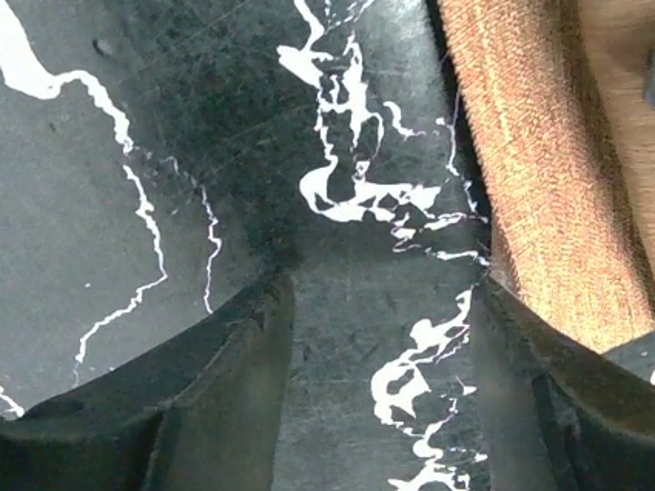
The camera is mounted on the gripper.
Am I right that the spot at column 344, row 159 is closer to the camera than the spot at column 386, row 368, or not?
[A] Yes
[B] No
A

Between the spot at column 557, row 123 and the spot at column 544, row 336, what's closest to the camera?
[A] the spot at column 557, row 123
[B] the spot at column 544, row 336
B

Depth to the spot at column 336, row 190, please.
[A] 73 millimeters
[B] 144 millimeters
B

From the spot at column 386, row 368, how far is the spot at column 124, row 397?
[A] 173 millimeters
[B] 412 millimeters
[C] 112 millimeters
[D] 267 millimeters
C

In three-dimensional space, how far apart are the spot at column 167, row 367 and the spot at column 336, row 190?
[A] 63 millimeters
[B] 28 millimeters
[C] 18 millimeters
[D] 42 millimeters
A

Distance between the spot at column 544, row 336 and the spot at column 557, row 123 please
[A] 53 millimeters
[B] 245 millimeters
[C] 114 millimeters
A

How far does the camera sit from the spot at column 167, row 367?
[A] 93 millimeters
[B] 59 millimeters
A

